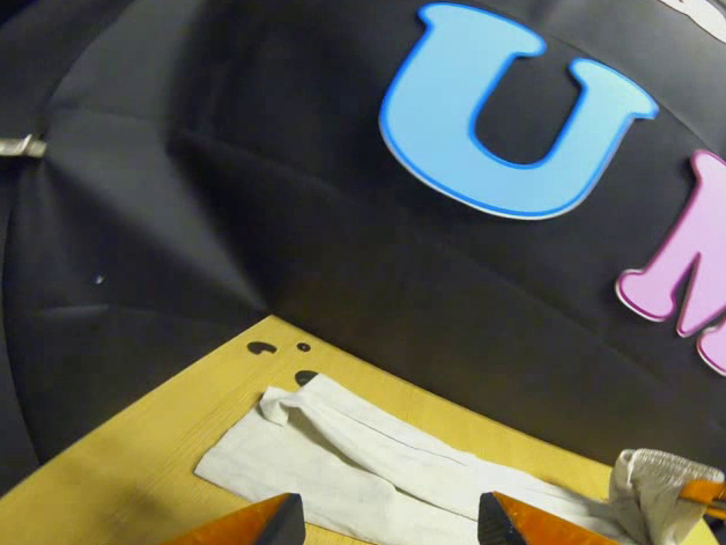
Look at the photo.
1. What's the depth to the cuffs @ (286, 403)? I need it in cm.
38.7
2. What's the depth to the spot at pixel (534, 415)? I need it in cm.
55.0
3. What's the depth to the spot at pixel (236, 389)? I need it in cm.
41.7
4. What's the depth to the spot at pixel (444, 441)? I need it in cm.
47.3
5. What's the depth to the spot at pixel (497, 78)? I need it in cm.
38.0
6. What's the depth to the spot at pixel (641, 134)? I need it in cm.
35.5
